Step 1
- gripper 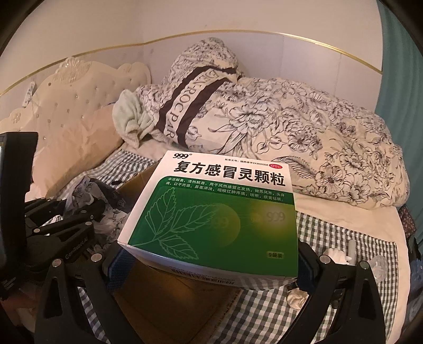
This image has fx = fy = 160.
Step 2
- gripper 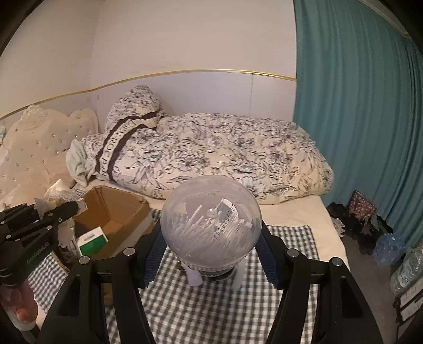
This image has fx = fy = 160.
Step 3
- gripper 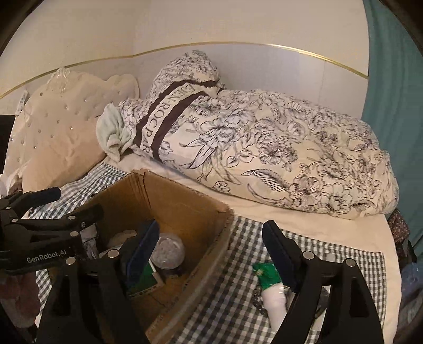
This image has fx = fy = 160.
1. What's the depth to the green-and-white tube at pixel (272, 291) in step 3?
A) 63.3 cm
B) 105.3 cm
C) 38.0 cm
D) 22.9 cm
D) 22.9 cm
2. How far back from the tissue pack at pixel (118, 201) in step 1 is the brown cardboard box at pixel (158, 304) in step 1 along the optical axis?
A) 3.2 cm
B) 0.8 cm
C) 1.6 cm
A) 3.2 cm
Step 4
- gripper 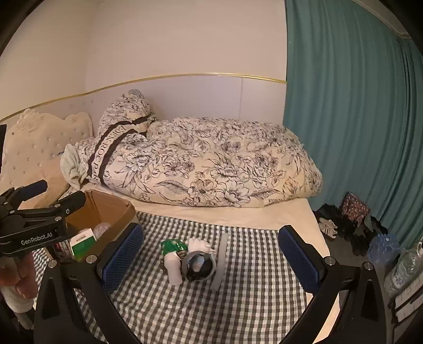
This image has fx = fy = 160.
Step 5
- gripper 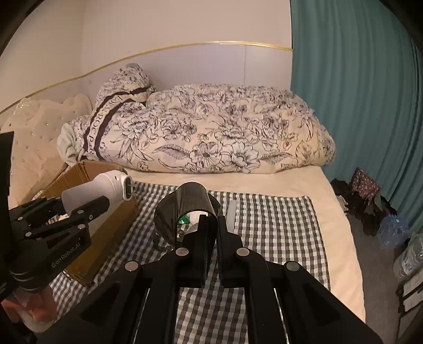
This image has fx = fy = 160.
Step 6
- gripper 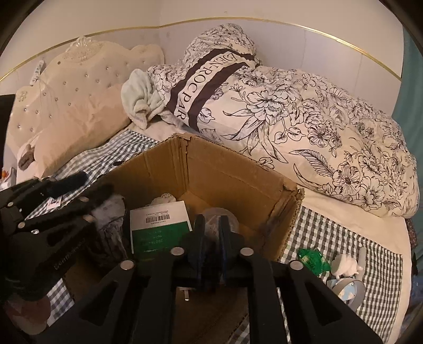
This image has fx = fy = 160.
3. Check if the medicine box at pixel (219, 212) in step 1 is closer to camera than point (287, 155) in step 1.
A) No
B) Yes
B) Yes
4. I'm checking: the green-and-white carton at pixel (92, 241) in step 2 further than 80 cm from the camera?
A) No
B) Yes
A) No
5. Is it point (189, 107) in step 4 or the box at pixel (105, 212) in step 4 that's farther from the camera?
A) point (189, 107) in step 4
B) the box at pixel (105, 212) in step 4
A) point (189, 107) in step 4
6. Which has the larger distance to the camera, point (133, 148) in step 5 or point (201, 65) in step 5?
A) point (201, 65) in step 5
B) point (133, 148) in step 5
A) point (201, 65) in step 5
